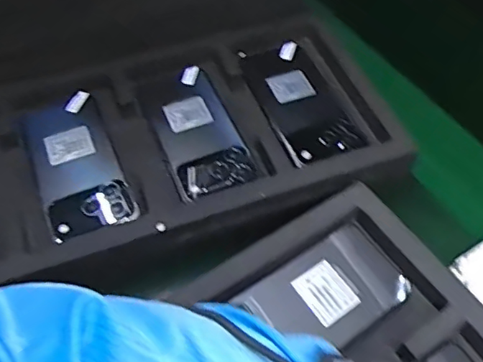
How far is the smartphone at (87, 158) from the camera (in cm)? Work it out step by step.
Edges: (57, 104), (97, 230)
Real size across the line of sight: about 12.6 cm
Size in pixels = sqrt((97 - 57)^2 + (230 - 104)^2) = 132 px
Focal length: about 540 px
Distance from the camera = focal length * real size / size in pixels = 540 * 12.6 / 132 = 51.5 cm
